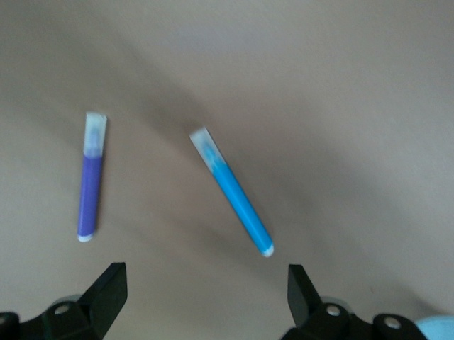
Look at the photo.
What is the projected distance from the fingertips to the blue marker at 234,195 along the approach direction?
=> 3.2 in more.
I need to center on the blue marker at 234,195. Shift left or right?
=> Right, as far as I can tell.
